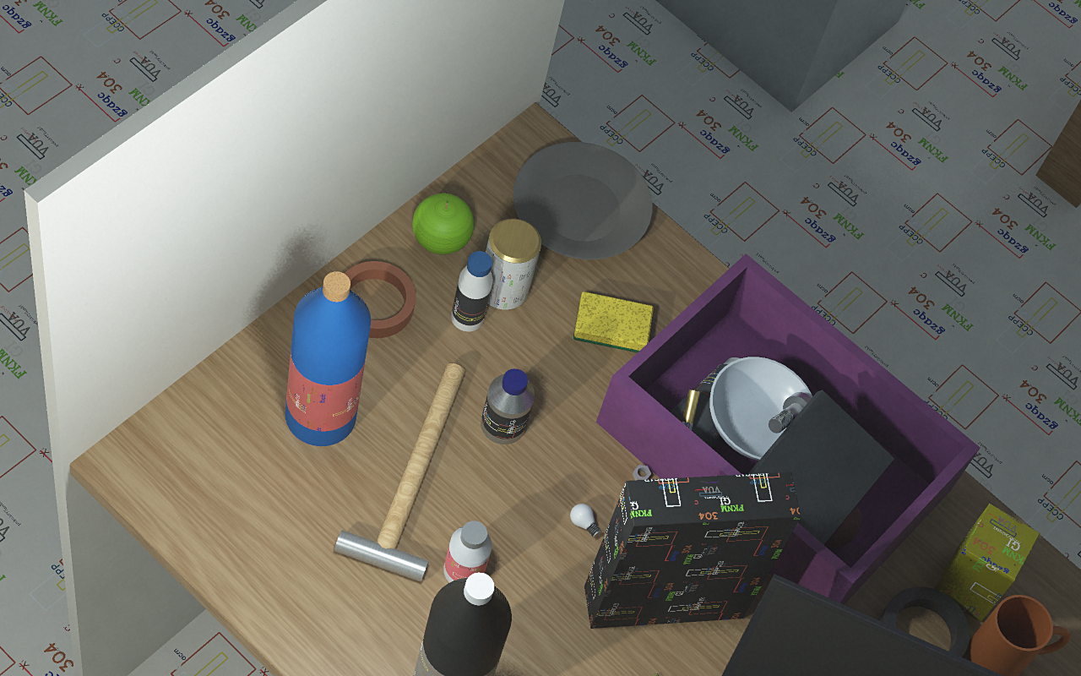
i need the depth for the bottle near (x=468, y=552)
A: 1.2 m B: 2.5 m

B

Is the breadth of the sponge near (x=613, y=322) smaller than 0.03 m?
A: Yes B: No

B

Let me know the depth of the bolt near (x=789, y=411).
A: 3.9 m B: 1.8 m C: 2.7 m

C

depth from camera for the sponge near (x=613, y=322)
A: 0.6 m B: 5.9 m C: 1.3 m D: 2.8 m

D

